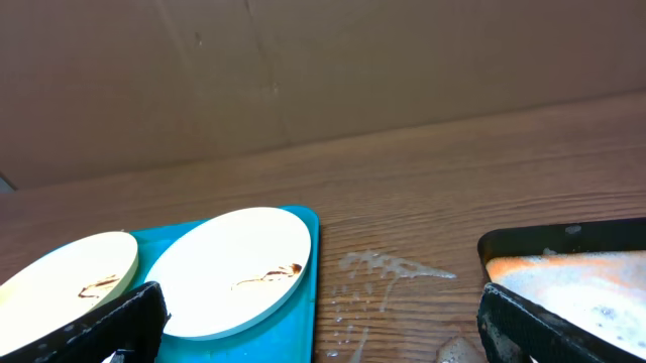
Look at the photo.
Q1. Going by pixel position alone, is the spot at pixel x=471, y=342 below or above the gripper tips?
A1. Below.

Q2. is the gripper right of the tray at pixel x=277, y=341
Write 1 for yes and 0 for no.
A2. 1

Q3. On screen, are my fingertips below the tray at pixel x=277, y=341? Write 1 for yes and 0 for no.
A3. 0.

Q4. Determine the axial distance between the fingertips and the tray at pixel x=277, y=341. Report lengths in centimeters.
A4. 12.6 centimeters.

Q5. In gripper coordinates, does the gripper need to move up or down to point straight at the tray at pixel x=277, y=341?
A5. Down.

